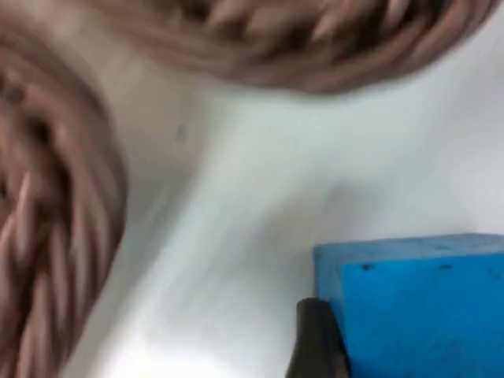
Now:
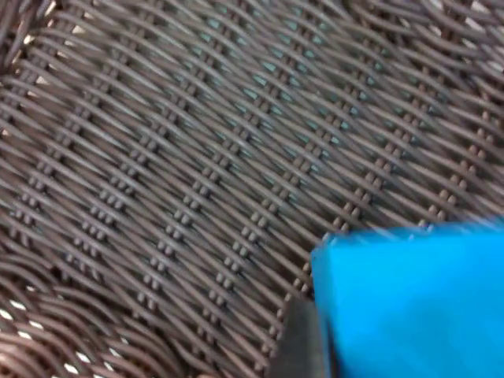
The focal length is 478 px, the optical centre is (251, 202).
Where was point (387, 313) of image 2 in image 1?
out of view
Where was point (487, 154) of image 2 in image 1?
out of view
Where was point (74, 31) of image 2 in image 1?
out of view
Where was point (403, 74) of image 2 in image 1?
out of view
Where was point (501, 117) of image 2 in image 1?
out of view
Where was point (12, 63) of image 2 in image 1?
out of view
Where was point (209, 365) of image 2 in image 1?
out of view
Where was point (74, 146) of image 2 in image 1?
out of view
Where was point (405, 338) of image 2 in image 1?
out of view
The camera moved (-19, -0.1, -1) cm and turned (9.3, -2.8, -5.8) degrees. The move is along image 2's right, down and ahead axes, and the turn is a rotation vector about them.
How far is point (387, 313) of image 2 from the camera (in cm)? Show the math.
Match in image 1: out of view, so can't triangulate
Depth ≈ 9.0 cm
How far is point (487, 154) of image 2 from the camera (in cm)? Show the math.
Match in image 1: out of view, so can't triangulate
Depth ≈ 15.0 cm
